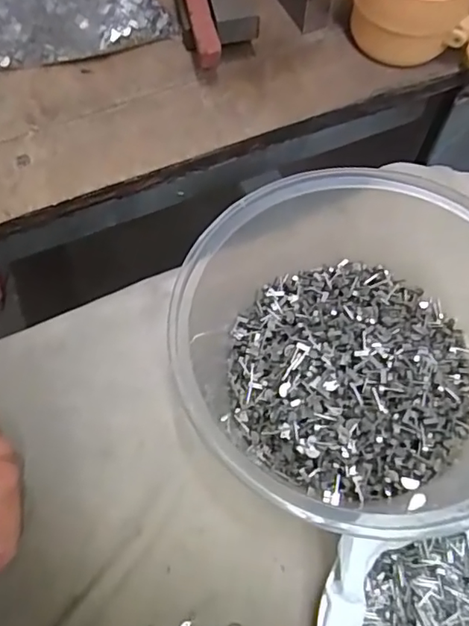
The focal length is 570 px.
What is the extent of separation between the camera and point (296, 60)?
0.322 meters

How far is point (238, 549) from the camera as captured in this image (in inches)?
9.59

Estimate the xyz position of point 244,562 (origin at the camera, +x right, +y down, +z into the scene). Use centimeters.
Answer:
(0.4, 10.2, 24.1)

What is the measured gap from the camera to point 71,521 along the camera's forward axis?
246 mm

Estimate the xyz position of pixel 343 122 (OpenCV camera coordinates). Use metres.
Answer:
(0.062, -0.109, 0.322)

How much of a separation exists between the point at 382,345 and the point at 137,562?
5.34 inches

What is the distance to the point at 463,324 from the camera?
0.257m

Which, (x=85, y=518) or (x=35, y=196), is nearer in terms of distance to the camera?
(x=85, y=518)

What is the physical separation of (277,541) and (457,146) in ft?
0.945

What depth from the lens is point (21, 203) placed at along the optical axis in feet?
0.934

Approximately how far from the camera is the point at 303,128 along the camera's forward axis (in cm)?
31.4

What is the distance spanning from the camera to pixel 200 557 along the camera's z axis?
24.1 cm

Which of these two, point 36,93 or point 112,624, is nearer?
point 112,624

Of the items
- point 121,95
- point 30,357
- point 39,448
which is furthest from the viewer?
point 121,95

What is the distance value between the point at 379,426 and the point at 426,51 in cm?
20.9

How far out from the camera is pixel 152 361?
277 millimetres

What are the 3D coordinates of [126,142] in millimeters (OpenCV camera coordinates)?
(-58, -92, 301)

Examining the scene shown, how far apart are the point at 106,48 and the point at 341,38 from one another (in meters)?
0.140

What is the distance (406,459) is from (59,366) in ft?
0.537

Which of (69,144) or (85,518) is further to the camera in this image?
(69,144)

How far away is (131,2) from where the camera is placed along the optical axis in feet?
1.051

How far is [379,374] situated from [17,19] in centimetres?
28.4

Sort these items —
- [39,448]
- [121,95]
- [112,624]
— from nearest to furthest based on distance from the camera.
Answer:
[112,624] < [39,448] < [121,95]
